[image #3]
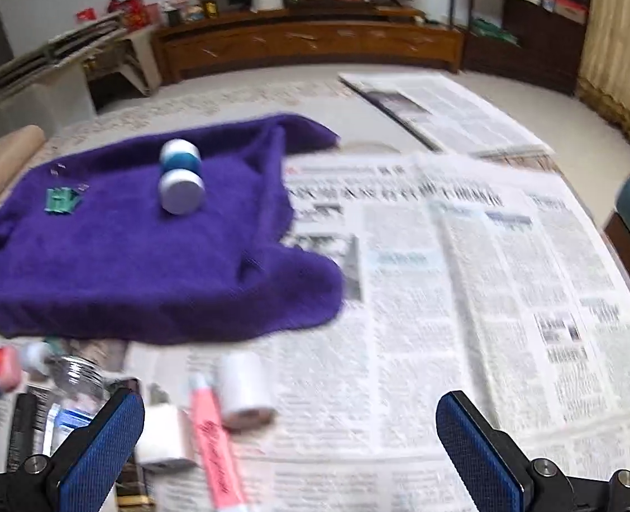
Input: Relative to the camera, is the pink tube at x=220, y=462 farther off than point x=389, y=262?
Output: no
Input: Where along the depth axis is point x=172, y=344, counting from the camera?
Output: 196 millimetres
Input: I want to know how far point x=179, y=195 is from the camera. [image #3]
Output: 258 millimetres
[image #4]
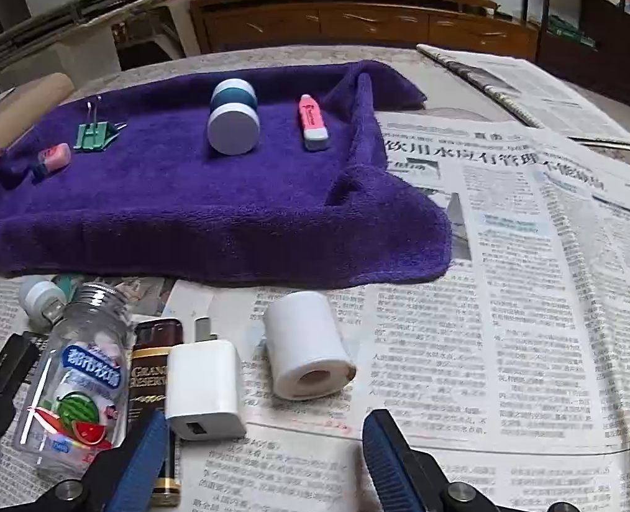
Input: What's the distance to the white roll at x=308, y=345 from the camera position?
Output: 127 millimetres
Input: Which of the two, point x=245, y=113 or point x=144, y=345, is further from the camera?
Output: point x=245, y=113
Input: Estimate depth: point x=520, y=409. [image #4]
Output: 132 millimetres
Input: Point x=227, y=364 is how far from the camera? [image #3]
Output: 159 millimetres
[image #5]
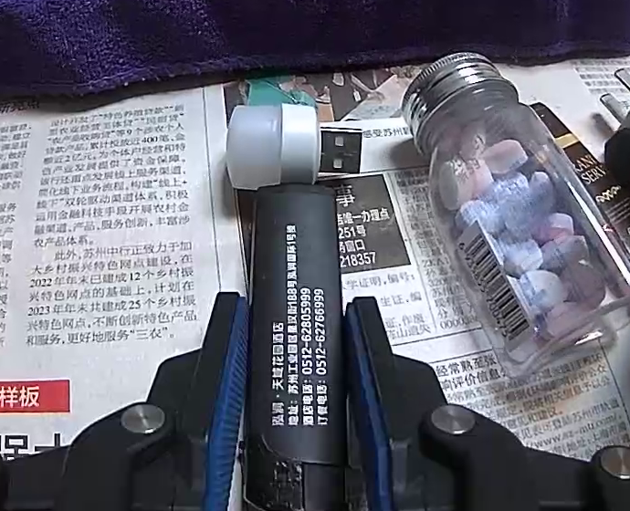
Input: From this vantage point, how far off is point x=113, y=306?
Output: 132 millimetres
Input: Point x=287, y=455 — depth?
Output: 104 millimetres
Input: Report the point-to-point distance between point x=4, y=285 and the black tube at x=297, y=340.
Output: 79 millimetres
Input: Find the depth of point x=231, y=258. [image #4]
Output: 171 millimetres
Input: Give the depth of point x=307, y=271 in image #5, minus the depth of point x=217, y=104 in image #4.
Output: -133 millimetres
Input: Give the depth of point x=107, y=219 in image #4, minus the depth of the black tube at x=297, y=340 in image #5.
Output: 53 millimetres
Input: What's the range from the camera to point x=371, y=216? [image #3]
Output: 270 millimetres
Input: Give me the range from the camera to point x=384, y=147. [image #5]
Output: 164 millimetres
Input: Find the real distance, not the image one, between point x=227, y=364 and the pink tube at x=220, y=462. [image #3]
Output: 49 millimetres
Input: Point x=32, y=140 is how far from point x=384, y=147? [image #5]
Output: 108 millimetres
